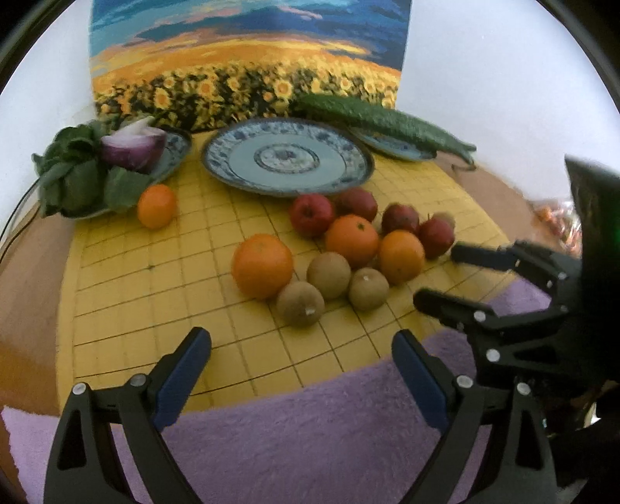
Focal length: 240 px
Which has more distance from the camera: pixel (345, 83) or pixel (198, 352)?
pixel (345, 83)
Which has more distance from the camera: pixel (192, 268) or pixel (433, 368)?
pixel (192, 268)
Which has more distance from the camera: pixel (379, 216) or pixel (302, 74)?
pixel (302, 74)
